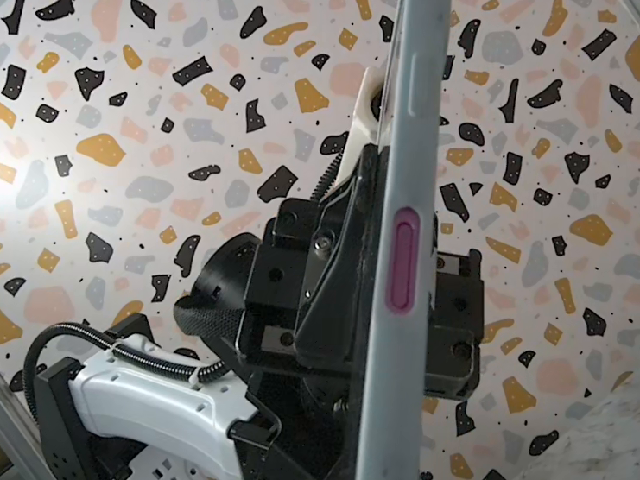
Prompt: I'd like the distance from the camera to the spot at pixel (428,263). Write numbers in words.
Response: twelve centimetres

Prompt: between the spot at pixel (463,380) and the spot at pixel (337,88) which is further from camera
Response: the spot at pixel (337,88)

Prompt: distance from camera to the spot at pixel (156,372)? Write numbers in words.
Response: forty-five centimetres

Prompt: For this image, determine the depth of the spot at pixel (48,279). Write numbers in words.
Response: eighty-four centimetres

